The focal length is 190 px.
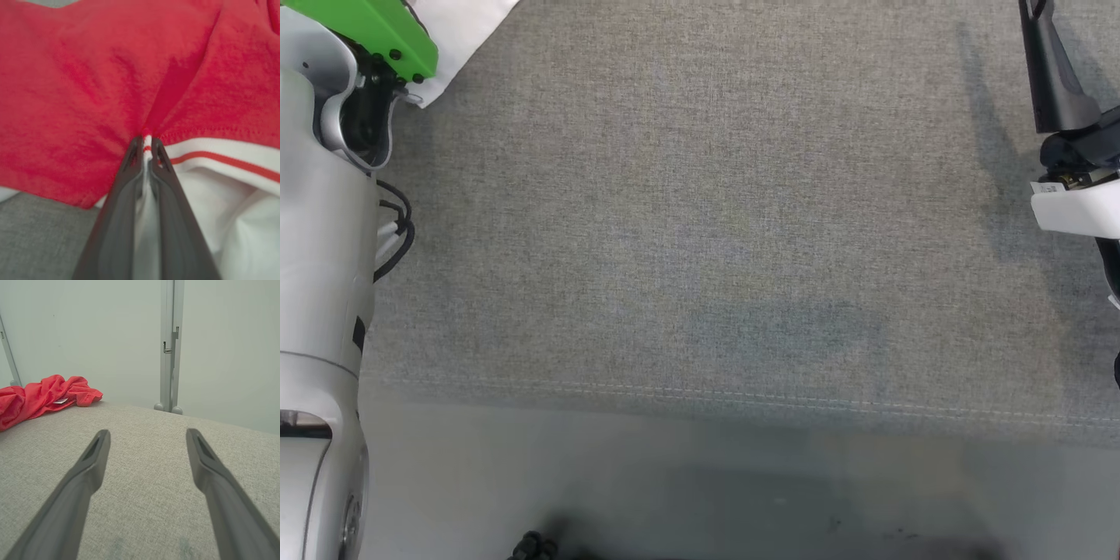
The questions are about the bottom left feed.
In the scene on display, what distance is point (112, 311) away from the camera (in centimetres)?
61.8

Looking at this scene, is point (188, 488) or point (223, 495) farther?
point (188, 488)

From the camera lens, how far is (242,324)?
1.498 feet

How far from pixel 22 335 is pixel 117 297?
22.29 inches

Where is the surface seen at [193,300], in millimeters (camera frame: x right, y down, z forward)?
(139, -309, 491)

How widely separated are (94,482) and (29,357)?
1049 millimetres

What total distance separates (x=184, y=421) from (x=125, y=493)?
173mm

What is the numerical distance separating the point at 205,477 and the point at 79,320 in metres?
0.77

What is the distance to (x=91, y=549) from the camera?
13.3cm

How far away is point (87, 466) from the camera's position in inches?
3.10

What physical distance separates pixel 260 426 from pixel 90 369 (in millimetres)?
621

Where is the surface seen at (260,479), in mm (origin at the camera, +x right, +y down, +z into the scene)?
(118, 58, 185)

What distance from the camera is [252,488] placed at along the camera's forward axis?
177 mm

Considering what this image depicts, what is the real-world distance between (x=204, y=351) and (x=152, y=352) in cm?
16.1

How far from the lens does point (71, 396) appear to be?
37.4 cm

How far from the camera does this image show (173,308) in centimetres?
52.5

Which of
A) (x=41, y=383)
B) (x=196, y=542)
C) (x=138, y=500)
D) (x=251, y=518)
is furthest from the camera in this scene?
(x=41, y=383)

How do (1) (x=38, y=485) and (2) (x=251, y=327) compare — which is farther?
(2) (x=251, y=327)

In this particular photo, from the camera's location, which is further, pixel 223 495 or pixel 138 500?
pixel 138 500

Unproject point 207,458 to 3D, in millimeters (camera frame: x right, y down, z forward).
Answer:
(30, 17, 86)

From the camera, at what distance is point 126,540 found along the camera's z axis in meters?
0.14

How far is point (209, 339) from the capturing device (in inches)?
20.05

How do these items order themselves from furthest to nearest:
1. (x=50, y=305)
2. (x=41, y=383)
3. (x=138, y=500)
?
1. (x=50, y=305)
2. (x=41, y=383)
3. (x=138, y=500)
